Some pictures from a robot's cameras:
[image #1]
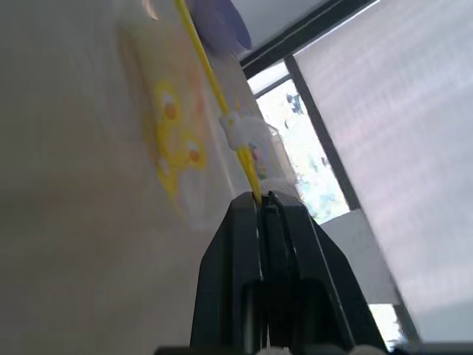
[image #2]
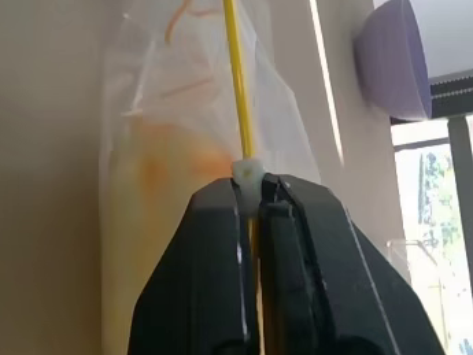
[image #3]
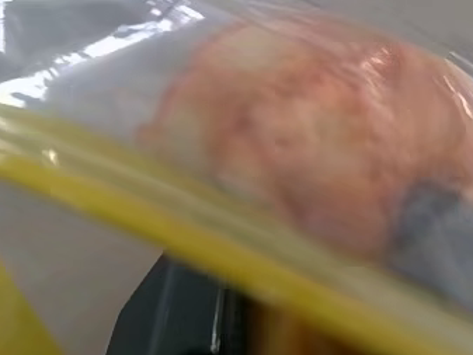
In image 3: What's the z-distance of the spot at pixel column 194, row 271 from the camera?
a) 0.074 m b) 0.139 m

a

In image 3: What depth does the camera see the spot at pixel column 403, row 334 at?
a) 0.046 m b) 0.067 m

b

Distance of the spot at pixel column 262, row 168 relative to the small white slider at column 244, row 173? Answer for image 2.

0.004 m

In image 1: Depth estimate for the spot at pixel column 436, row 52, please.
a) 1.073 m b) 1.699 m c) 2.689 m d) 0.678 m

d

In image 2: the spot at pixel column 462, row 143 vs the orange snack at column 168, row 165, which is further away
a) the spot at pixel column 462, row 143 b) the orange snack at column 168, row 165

a

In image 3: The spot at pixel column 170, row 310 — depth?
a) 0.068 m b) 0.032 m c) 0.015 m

a

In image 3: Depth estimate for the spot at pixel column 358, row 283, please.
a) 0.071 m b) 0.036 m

a

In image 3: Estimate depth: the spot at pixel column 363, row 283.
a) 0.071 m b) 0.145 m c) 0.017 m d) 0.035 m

a

